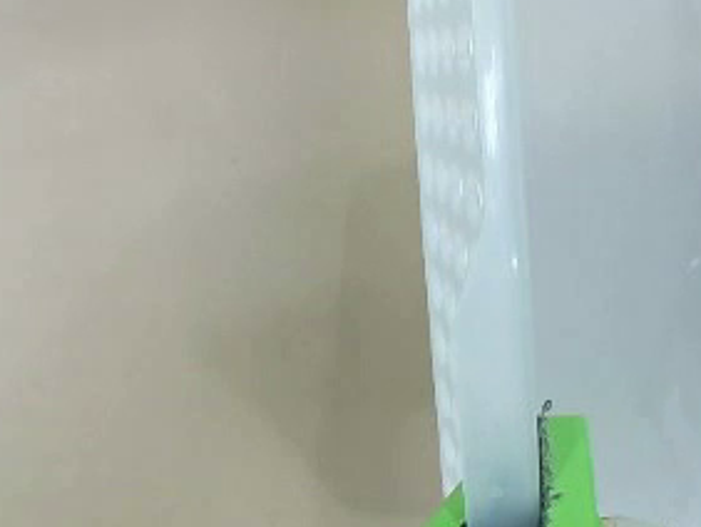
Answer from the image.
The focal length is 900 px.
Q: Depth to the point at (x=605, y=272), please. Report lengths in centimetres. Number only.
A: 23.8
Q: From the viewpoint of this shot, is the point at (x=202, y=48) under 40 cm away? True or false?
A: true
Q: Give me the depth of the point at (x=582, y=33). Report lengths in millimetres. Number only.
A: 223
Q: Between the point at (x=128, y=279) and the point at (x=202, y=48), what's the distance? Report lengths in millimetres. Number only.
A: 64
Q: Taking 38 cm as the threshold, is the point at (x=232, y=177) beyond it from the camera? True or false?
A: false
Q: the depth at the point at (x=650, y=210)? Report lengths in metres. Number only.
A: 0.235
